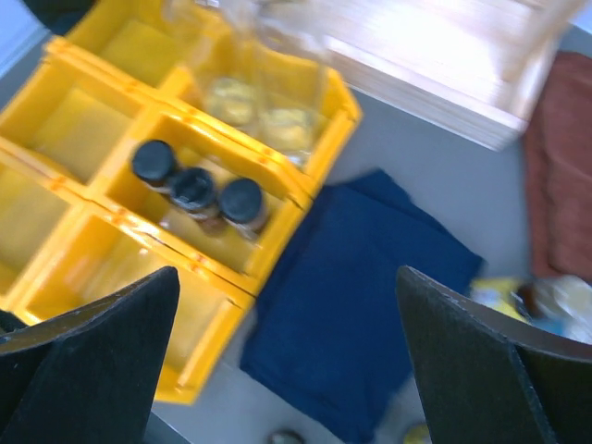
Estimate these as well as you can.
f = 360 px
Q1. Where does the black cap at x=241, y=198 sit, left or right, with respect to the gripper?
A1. left

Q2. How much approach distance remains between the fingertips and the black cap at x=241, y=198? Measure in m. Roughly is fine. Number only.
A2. 0.14

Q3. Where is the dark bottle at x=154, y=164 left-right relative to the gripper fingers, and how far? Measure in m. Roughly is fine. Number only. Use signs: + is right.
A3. -0.12

